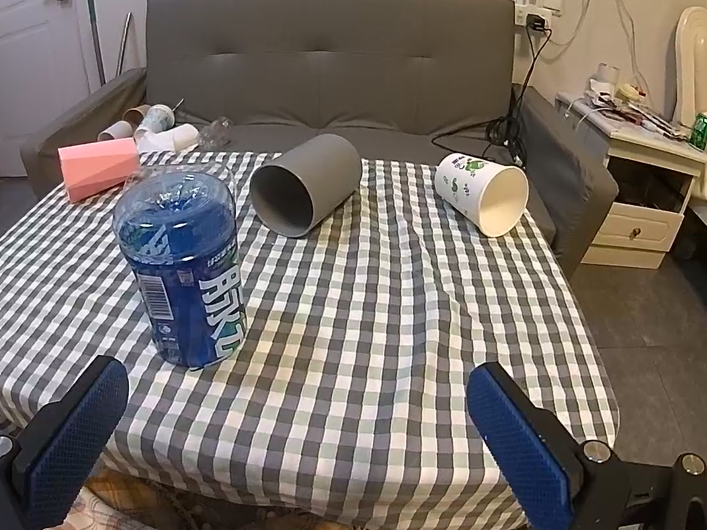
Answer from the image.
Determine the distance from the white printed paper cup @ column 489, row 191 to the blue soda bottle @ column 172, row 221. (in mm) 296 millimeters
